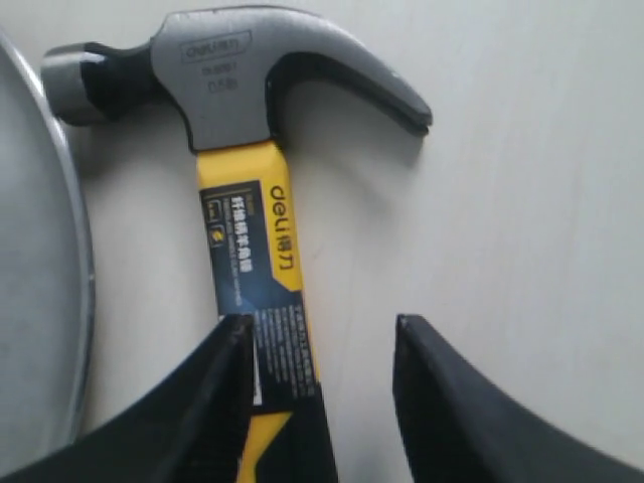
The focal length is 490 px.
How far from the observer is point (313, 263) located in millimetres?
145

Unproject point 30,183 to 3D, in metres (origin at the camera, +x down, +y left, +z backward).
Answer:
(-0.011, 0.087, -0.150)

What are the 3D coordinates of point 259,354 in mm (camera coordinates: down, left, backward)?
(34, 15, -124)

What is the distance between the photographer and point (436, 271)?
0.14m

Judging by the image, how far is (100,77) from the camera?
133 mm

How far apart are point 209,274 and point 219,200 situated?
31 mm

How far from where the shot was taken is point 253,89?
12.6 centimetres

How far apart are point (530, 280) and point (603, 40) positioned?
0.07 meters

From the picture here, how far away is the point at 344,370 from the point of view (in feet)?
0.47

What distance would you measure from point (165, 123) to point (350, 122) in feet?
0.19

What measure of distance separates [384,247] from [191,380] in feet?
0.24

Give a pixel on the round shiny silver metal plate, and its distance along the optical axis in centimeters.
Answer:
(40,261), 15.0 centimeters

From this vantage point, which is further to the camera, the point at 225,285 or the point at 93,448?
the point at 225,285

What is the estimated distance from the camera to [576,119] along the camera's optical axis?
0.14 metres

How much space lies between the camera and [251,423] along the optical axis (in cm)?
12.3

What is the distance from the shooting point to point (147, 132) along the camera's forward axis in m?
0.15

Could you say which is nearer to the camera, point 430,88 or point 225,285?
point 225,285

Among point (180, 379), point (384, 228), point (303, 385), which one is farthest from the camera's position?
point (384, 228)
